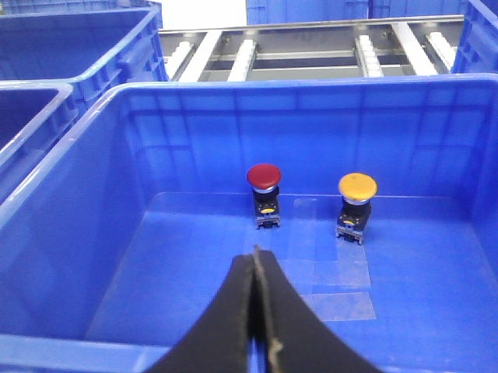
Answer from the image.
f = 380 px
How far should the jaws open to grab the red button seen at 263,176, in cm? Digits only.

3.9

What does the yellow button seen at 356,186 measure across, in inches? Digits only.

1.5

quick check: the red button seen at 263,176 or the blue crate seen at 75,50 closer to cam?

red button

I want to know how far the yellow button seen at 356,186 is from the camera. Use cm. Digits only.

40.0

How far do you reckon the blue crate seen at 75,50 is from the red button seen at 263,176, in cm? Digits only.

55.1

